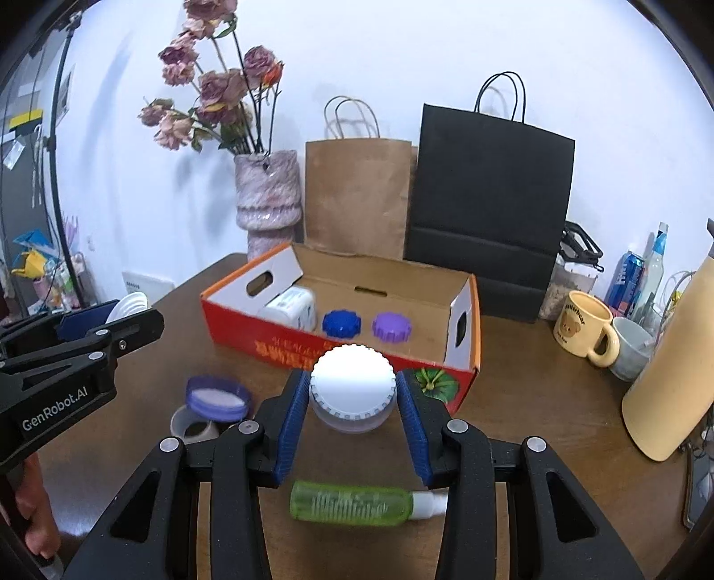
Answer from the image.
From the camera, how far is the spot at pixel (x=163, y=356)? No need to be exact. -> 12 inches or so.
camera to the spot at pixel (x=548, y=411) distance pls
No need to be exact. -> 10 inches, roughly.
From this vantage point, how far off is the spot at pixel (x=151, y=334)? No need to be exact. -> That's 5 inches.
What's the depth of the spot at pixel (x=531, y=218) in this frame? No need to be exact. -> Roughly 13 inches from the viewpoint.
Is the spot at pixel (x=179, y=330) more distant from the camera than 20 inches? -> No
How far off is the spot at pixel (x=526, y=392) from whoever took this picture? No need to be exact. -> Somewhere near 11 inches.
